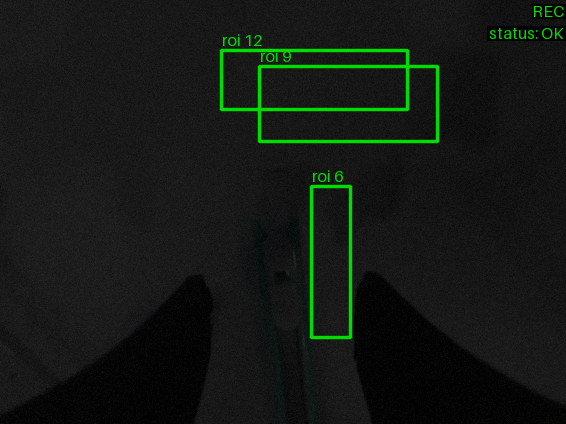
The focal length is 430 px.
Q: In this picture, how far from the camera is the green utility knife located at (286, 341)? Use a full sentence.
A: The image puts the green utility knife located at (286, 341) at a depth of 14.9 cm.
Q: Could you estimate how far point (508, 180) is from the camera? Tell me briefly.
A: The z-distance from the camera to point (508, 180) is 14.7 cm.
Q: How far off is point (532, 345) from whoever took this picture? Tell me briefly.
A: The depth of point (532, 345) is 16.3 cm.
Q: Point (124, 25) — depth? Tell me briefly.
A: The camera is separated from point (124, 25) by 12.8 cm.
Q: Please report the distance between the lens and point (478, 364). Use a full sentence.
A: The estimated depth of point (478, 364) from the camera is 7.6 cm.
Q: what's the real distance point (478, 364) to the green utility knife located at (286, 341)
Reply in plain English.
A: Straight-line distance, point (478, 364) to the green utility knife located at (286, 341): 8.3 cm.
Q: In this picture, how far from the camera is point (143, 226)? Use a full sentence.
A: From the viewpoint of this photo, point (143, 226) is 14.3 cm away.
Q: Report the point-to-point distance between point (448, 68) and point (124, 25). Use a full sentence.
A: The vector from point (448, 68) to point (124, 25) has a length of 9.9 cm.
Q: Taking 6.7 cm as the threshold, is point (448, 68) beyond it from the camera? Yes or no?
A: yes
